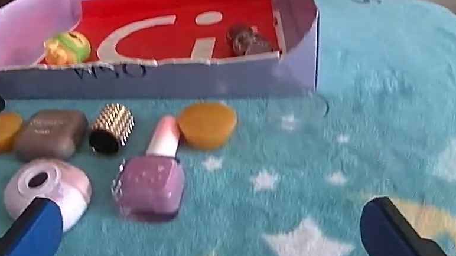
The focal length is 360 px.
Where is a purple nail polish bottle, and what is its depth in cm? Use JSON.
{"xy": [148, 186], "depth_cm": 18.0}
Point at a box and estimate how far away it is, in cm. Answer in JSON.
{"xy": [3, 45], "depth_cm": 34.0}
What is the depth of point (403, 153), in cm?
20.4
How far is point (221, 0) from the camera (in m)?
0.443
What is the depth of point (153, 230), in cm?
17.7
